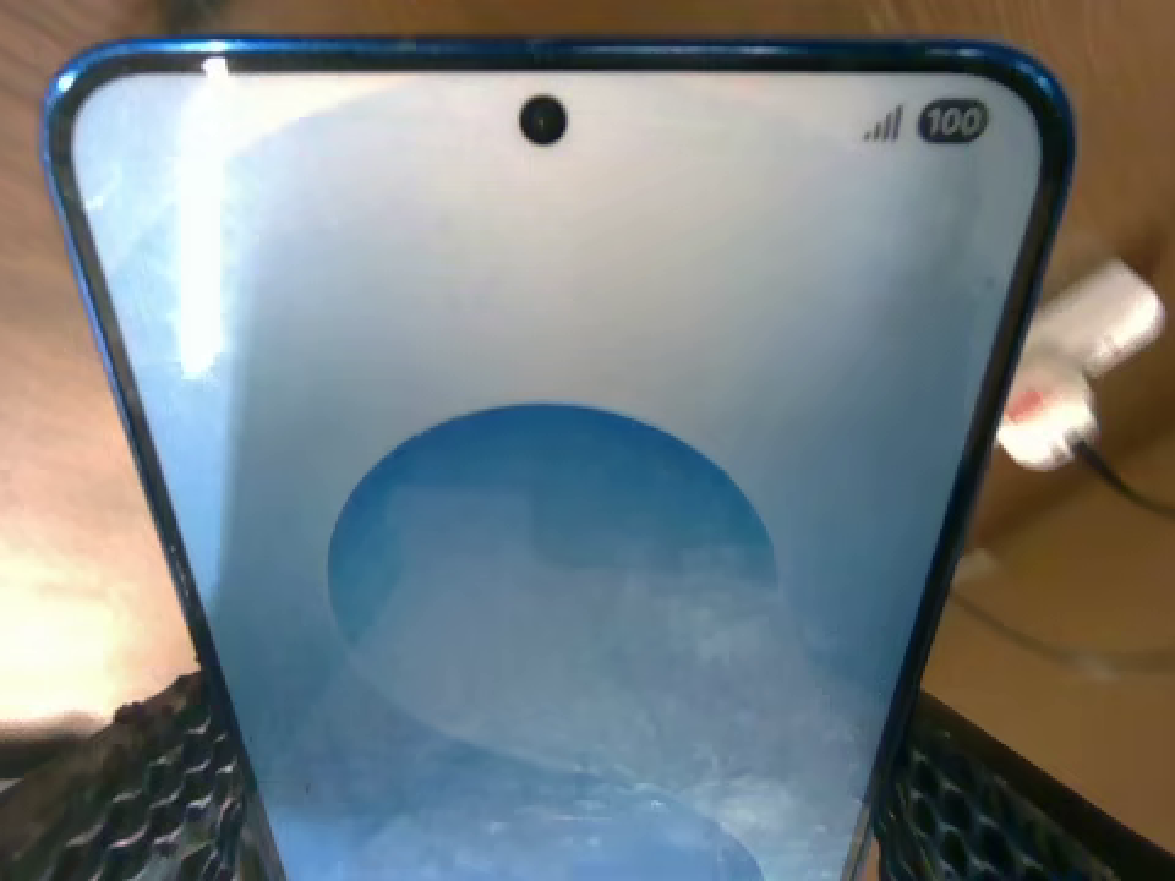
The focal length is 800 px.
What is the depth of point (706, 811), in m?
0.089
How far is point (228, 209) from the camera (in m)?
0.061
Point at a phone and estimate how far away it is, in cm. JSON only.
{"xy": [559, 307], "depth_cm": 6.3}
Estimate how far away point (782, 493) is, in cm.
7.0
